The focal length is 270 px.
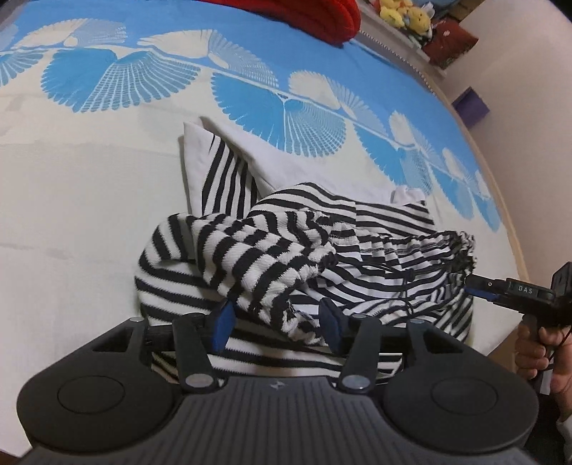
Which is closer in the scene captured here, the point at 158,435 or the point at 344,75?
the point at 158,435

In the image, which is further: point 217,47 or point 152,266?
point 217,47

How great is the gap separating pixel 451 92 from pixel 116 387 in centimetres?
189.5

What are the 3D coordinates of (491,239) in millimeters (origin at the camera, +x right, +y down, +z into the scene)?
(724, -1, 693)

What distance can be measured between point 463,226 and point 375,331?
0.668 metres

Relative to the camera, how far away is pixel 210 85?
13.30 inches

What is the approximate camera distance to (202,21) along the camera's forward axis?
413mm

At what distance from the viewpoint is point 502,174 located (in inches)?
43.88

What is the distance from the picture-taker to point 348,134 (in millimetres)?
457

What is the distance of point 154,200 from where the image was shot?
23.6 cm

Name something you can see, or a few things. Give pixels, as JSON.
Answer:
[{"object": "black-and-white striped garment", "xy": [307, 250]}]

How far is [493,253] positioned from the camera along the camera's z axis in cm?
65.6

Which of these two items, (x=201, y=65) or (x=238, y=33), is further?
(x=238, y=33)

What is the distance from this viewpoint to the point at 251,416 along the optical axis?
0.048m

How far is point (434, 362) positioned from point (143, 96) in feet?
1.236

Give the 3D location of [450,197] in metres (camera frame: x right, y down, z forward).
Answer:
(0.456, -0.112, 0.597)

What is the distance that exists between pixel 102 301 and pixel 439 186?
2.327 feet

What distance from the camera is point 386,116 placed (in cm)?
59.5
